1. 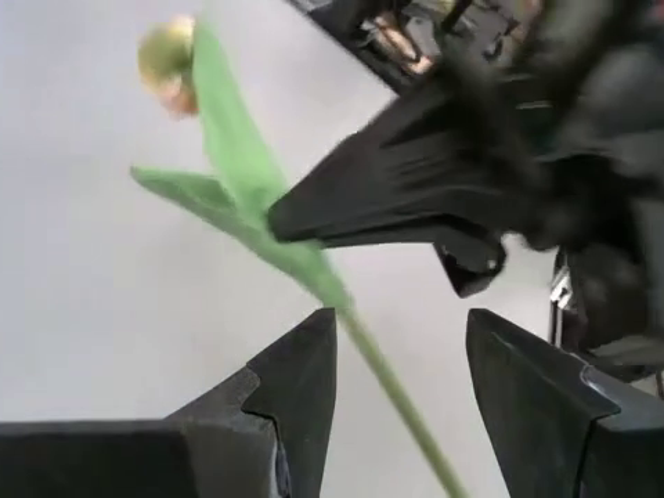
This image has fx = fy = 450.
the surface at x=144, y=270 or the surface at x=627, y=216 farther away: surface at x=144, y=270
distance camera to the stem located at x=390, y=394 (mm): 288
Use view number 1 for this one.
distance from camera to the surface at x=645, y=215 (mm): 132
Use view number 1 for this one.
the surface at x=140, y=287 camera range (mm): 252
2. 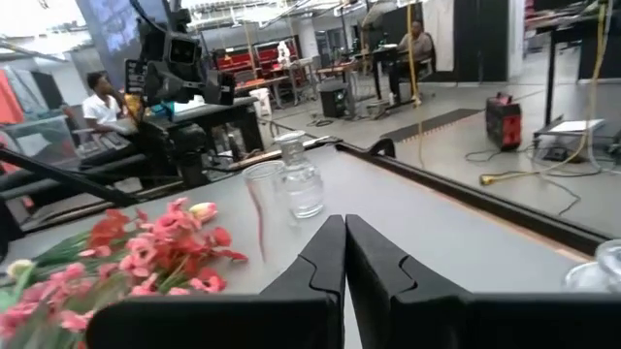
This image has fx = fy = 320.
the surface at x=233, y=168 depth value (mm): 787
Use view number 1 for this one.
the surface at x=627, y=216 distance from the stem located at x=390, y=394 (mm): 193
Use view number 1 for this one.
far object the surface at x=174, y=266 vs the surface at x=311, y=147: surface at x=311, y=147
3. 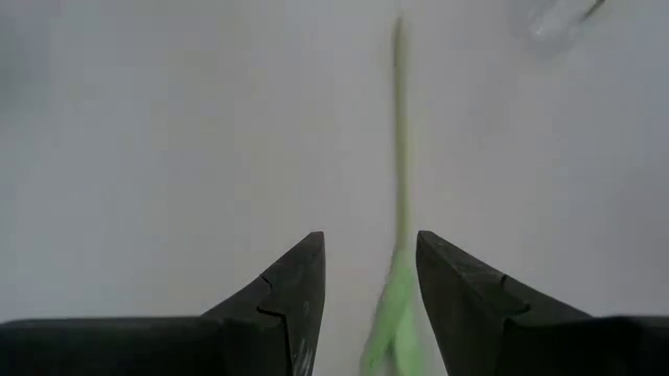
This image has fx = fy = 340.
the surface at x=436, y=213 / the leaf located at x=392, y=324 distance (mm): 87
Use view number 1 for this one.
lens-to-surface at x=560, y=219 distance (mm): 145
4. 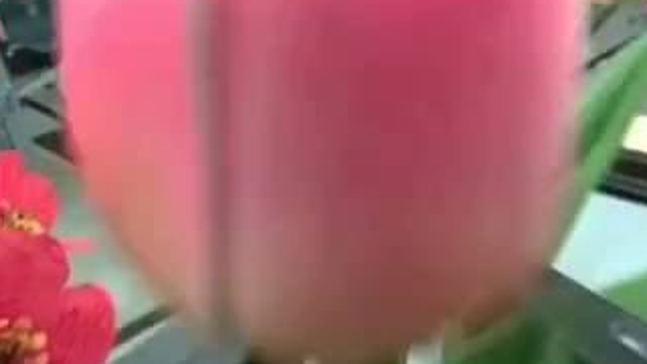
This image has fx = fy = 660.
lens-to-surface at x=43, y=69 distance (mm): 4261
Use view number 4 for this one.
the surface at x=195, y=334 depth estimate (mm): 70
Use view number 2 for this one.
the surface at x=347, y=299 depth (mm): 328
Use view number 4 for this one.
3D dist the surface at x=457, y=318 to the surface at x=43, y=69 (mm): 4646
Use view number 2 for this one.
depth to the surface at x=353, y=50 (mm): 5410
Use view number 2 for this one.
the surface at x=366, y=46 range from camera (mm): 5185
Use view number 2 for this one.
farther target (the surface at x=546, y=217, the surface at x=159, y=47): surface at x=159, y=47
